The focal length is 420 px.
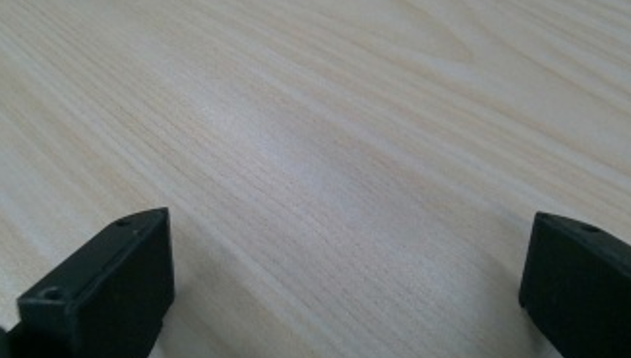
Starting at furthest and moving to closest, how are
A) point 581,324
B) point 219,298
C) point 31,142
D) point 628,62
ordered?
point 628,62 > point 31,142 > point 219,298 > point 581,324

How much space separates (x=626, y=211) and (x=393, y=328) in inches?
2.91

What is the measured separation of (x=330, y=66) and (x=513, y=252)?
79 millimetres

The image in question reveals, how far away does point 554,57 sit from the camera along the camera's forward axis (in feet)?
0.477

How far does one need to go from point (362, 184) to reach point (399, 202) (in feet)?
0.037

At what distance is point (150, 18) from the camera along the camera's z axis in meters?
0.151

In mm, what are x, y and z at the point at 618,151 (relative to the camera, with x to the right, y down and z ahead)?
(90, -8, 126)

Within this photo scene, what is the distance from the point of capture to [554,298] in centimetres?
7.9

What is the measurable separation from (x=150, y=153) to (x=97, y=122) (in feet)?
0.070

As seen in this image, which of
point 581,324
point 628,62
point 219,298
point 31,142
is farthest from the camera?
point 628,62

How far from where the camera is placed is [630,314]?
0.063 m

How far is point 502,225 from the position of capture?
0.371 feet

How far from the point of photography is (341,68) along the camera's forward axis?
0.140 m

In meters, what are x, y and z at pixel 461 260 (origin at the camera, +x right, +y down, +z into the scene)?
(0.037, 0.021, 0.108)

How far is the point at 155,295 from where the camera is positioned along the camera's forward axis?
77mm

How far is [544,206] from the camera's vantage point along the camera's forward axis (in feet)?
0.383

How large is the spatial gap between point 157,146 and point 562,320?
0.357ft

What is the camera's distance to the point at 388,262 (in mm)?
107

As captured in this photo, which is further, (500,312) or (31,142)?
(31,142)

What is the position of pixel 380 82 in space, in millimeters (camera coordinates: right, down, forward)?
(21, -31, 137)

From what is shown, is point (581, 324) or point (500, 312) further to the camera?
point (500, 312)

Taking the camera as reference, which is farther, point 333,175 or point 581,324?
point 333,175

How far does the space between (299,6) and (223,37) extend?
0.099 ft
